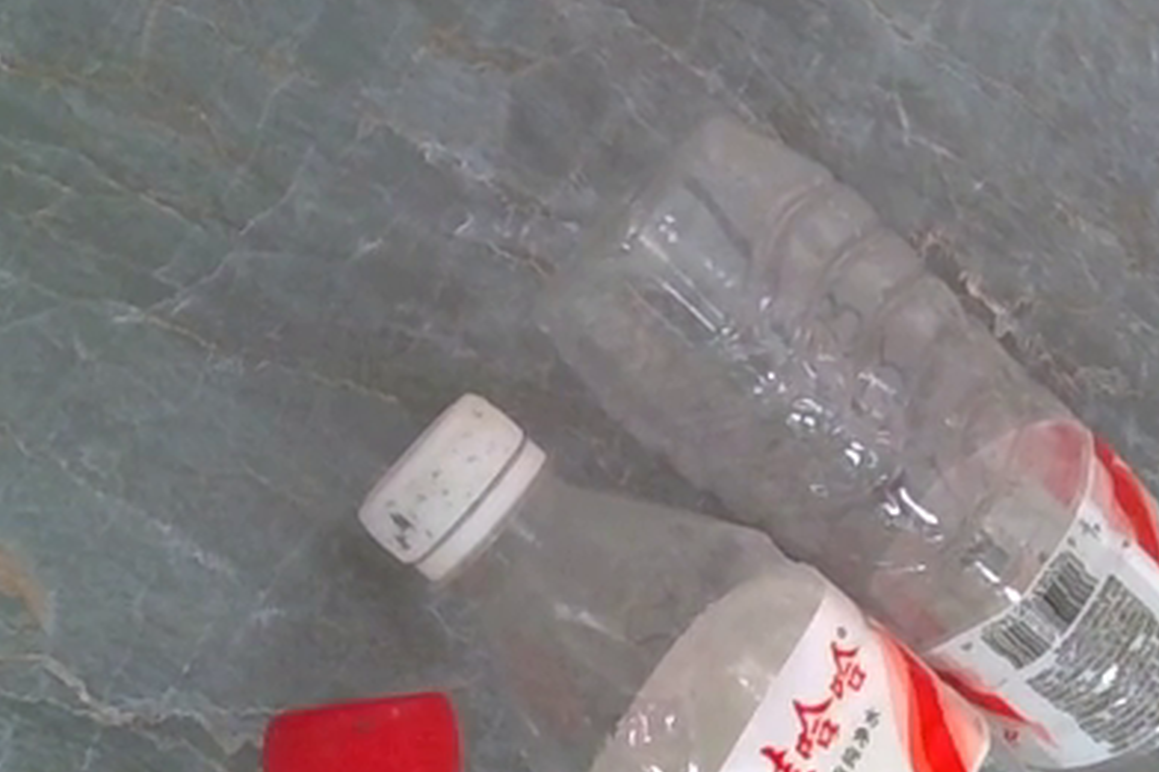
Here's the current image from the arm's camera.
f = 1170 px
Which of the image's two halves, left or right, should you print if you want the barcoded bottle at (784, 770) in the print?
Right

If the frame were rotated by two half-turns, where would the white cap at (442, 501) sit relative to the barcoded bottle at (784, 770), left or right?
Left

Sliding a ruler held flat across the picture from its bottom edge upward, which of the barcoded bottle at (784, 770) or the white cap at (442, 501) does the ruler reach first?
The barcoded bottle

